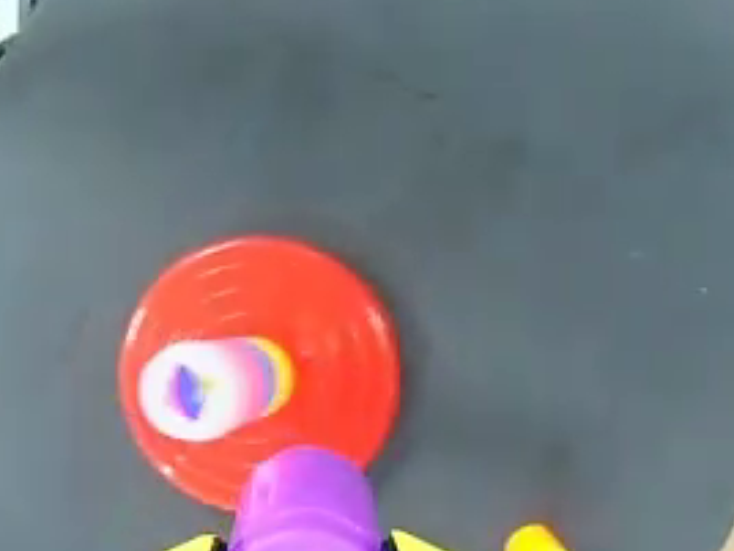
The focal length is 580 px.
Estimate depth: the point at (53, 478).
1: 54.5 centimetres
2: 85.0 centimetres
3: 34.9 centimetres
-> 3
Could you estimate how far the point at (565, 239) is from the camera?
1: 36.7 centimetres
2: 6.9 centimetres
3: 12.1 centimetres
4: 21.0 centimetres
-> 1
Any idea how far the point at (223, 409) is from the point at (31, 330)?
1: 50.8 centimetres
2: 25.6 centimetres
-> 2
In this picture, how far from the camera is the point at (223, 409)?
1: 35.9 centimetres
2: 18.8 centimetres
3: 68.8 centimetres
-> 2
